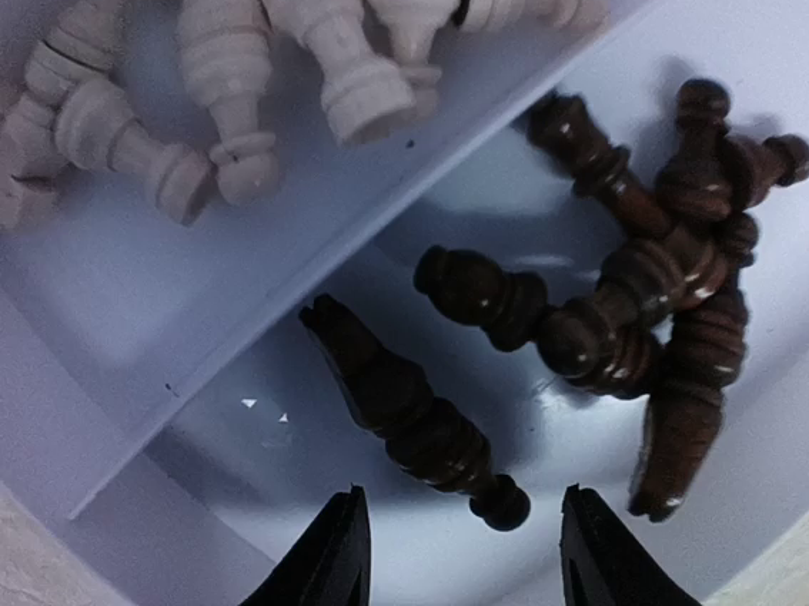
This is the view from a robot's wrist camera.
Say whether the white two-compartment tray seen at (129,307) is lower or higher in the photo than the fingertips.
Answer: higher
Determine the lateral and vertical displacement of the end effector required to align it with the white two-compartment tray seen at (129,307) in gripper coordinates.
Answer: left 7.0 centimeters, up 3.9 centimeters
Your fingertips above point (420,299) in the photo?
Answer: no
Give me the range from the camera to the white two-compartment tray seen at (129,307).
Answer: 9.0 centimeters
